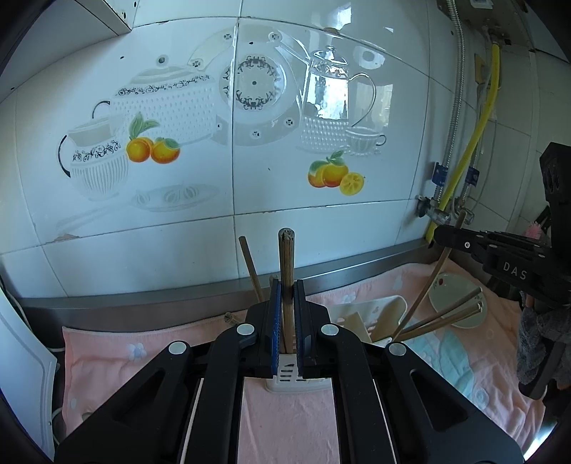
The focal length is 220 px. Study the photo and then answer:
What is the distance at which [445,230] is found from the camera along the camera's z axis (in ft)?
0.536

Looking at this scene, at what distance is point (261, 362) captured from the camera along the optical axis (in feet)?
0.217

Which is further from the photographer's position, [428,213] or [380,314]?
[428,213]

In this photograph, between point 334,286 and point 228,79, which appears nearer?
point 228,79

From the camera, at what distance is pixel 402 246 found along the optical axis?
0.438 m

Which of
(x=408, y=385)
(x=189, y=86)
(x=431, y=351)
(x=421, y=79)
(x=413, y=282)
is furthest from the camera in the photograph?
(x=413, y=282)

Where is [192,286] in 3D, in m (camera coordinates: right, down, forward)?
(-0.145, 0.084, 0.303)

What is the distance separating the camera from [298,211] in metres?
0.308

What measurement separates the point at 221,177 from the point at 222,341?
20.9 cm

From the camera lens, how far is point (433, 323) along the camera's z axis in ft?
0.690

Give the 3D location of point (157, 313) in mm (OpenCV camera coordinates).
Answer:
(-199, 126, 276)

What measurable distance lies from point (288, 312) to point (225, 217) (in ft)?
0.601

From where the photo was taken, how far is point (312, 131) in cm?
25.5

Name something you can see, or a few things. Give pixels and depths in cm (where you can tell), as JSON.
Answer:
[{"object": "wooden chopstick", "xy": [286, 257]}, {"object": "pink towel", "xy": [118, 353], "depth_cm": 25.0}, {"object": "white utensil holder", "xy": [290, 376], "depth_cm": 23.5}]

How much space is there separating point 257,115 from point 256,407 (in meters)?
0.389

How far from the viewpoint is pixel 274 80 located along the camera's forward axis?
0.207m

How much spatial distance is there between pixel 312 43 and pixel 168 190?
24.9cm

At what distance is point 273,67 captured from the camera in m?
0.198
